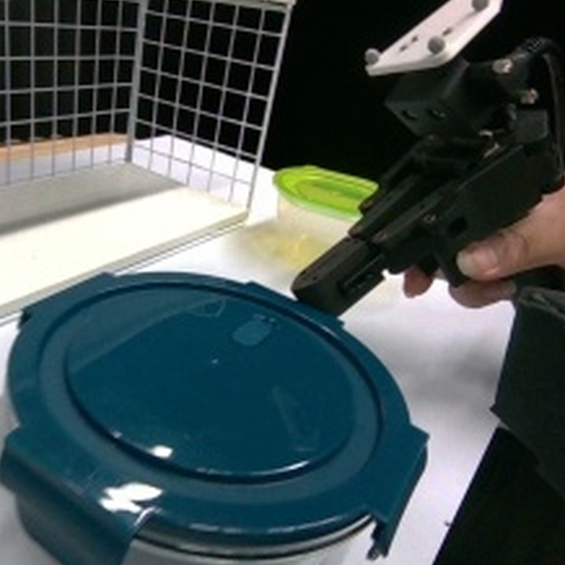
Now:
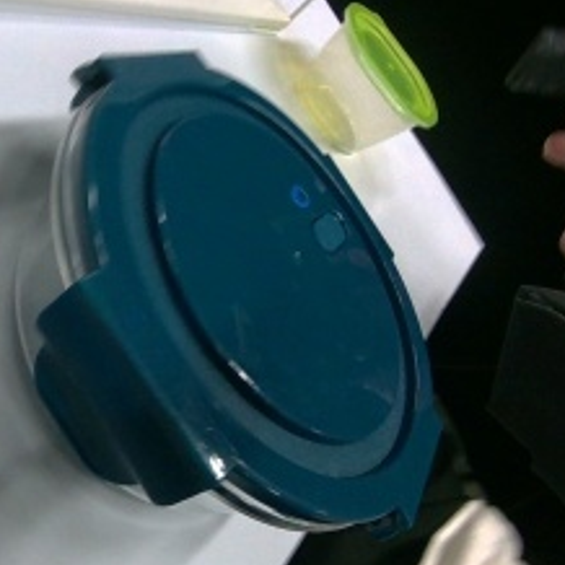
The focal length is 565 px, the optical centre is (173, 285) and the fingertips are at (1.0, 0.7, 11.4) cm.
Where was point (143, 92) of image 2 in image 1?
[60, 313]
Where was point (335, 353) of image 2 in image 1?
[269, 413]
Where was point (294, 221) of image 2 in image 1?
[209, 337]
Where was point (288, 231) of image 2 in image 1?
[204, 345]
